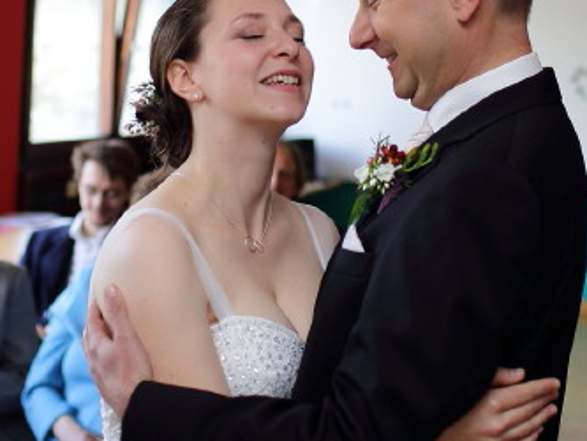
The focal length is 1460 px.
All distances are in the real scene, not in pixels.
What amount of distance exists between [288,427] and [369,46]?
454 millimetres

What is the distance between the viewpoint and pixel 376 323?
1.43 meters

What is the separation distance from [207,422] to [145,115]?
76 cm

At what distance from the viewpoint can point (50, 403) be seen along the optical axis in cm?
390

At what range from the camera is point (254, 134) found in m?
1.99

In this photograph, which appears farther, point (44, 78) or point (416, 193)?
point (44, 78)

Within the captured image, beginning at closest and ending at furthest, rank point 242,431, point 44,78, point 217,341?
point 242,431
point 217,341
point 44,78

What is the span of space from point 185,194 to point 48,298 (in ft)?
11.9

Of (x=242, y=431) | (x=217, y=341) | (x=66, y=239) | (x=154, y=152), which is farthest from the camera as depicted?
(x=66, y=239)

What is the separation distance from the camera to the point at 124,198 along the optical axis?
5513mm

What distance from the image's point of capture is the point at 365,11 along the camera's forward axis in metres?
1.60

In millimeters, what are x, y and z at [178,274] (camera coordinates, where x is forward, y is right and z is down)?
(1830, -143, 67)

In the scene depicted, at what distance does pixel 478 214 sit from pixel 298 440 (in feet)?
0.94

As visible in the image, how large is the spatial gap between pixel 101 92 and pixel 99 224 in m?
4.73

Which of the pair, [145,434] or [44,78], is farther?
[44,78]

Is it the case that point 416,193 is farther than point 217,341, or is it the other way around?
point 217,341

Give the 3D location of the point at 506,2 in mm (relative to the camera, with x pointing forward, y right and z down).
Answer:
(1574, 232, -237)

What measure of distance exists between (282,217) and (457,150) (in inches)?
25.1

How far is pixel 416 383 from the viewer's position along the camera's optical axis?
4.65 feet

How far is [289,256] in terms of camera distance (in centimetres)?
207

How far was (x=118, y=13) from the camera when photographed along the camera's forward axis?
32.7 ft

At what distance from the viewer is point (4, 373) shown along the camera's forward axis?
4.35 m

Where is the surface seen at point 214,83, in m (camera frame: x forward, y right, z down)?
(1.99, -0.11, -0.19)
